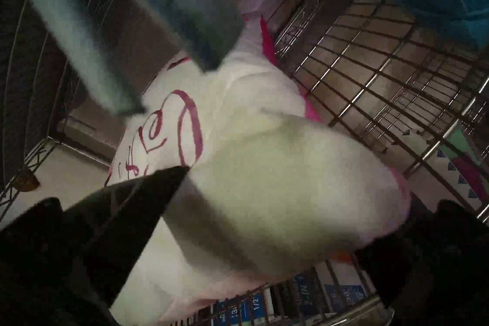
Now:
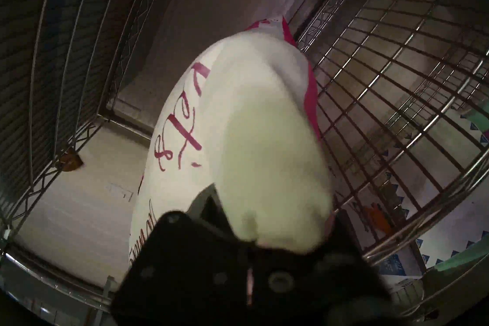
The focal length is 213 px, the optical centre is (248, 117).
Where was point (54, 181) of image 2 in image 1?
[15, 200]
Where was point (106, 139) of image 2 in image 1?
[62, 160]
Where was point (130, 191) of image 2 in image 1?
hidden
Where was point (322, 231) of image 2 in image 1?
on the gripper
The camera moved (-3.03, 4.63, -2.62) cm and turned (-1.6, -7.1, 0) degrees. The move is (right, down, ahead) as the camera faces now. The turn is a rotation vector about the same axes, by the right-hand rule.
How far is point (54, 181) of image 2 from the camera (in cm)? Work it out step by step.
Same point in image 1: (15, 200)
Lens distortion: too large to triangulate
Depth ≈ 83.6 cm
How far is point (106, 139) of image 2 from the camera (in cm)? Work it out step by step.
Same point in image 1: (62, 160)
Lens distortion: too large to triangulate
Depth ≈ 70.9 cm
